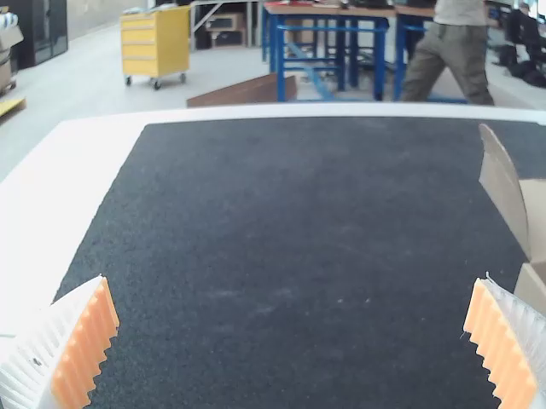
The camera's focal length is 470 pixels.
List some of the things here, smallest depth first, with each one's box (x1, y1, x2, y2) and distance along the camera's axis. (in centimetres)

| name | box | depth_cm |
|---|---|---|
| blue metal workbench | [262, 3, 394, 101] | 303.7 |
| cardboard box | [187, 73, 297, 107] | 320.9 |
| yellow drawer cabinet | [120, 6, 189, 89] | 451.9 |
| black cabinet | [3, 0, 68, 68] | 627.2 |
| cardboard box | [206, 13, 245, 32] | 706.7 |
| cardboard box | [211, 29, 247, 48] | 719.1 |

